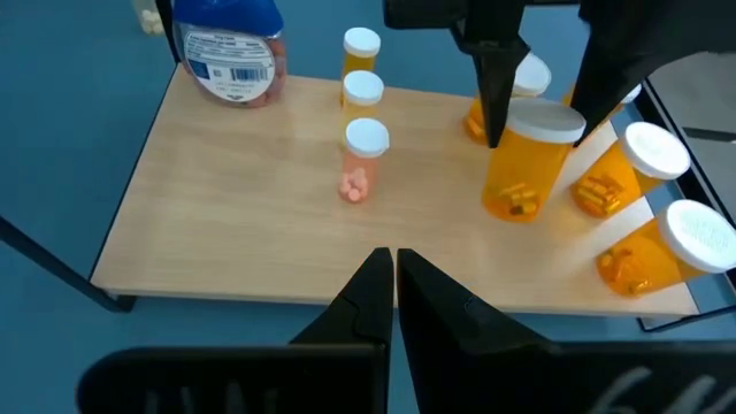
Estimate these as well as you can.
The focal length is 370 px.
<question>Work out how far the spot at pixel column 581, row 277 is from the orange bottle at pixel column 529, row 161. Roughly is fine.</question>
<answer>4 inches</answer>
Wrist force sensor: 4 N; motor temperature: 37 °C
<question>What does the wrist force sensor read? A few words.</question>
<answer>4 N</answer>
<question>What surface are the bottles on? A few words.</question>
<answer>A light wooden shelf</answer>
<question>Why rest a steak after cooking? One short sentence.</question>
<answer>Resting helps the meat keep its juices when it is cut.</answer>
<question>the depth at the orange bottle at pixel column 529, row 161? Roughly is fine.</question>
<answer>8 inches</answer>
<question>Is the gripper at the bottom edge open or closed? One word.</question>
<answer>Closed</answer>
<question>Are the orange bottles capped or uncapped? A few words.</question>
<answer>Capped with white lids</answer>
